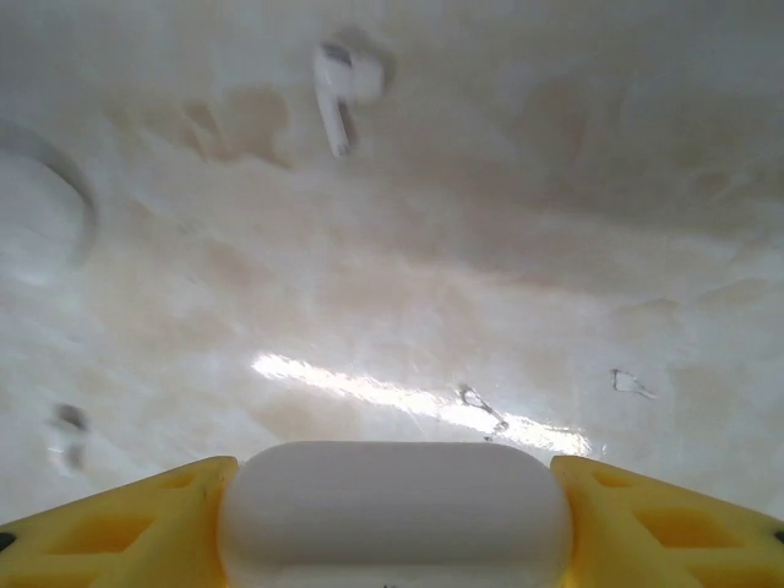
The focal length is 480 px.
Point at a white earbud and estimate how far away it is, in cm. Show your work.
Pixel: (349, 76)
Opposite edges: (317, 99), (376, 99)
Apparent size = 376 - 317 = 59 px
Physical size: about 2.0 cm
Distance = focal length * physical size / apparent size = 480 * 2.0 / 59 = 16.3 cm
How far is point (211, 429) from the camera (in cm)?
21.1
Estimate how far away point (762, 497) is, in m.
0.16
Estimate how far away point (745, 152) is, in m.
0.14
